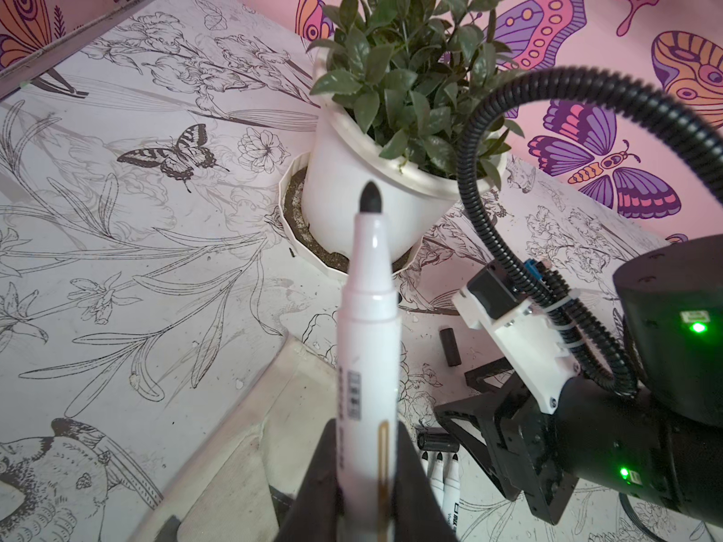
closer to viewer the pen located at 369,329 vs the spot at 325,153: The pen located at 369,329.
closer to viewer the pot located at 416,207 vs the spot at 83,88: The pot located at 416,207.
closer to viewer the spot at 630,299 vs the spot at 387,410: The spot at 387,410.
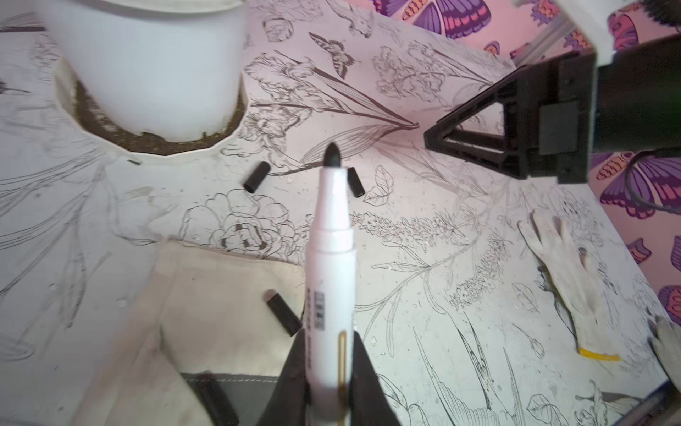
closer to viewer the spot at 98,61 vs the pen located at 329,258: The pen located at 329,258.
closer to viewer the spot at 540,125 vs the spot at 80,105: The spot at 540,125.
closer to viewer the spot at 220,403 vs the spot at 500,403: The spot at 220,403.
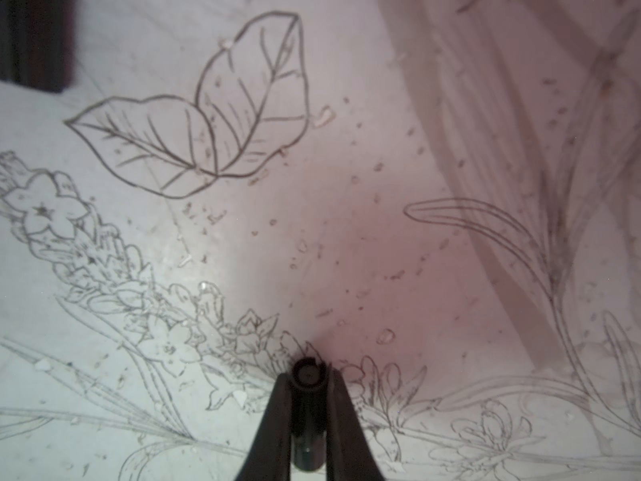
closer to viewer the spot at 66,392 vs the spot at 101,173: The spot at 101,173.
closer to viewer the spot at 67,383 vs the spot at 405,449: The spot at 67,383.
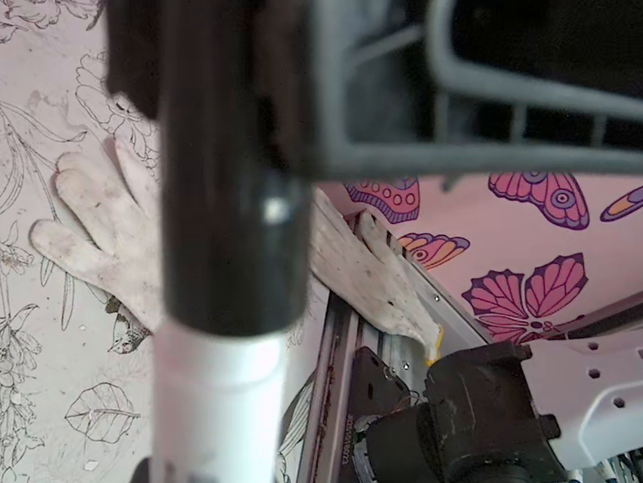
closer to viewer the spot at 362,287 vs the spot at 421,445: The spot at 421,445.
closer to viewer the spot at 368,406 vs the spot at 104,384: The spot at 104,384.
